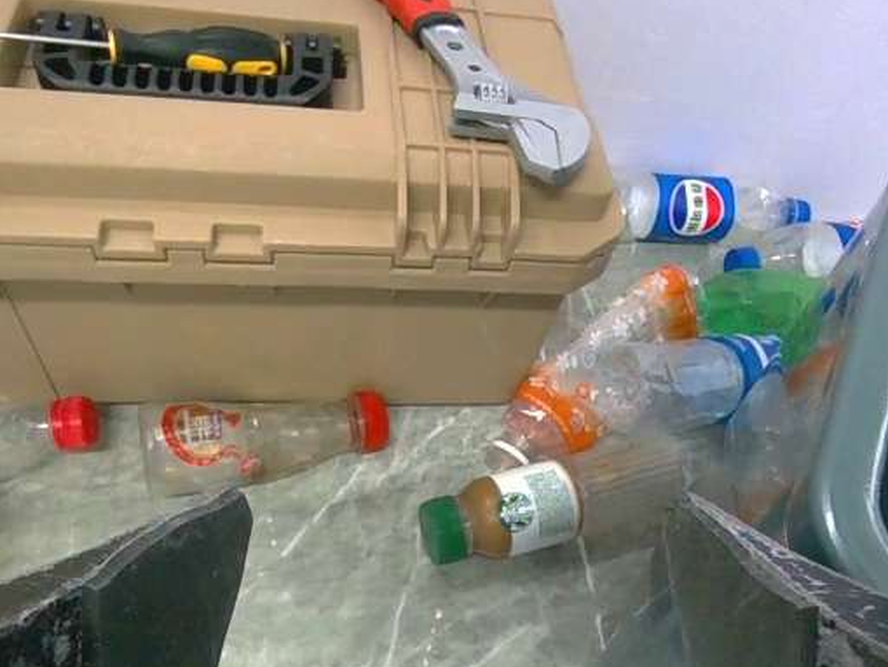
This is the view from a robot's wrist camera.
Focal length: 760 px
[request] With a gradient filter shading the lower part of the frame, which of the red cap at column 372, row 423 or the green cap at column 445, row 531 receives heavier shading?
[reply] The green cap.
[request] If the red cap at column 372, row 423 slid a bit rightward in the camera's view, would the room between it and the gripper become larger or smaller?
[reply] Smaller.
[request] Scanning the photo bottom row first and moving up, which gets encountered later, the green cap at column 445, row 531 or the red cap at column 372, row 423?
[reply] The red cap.
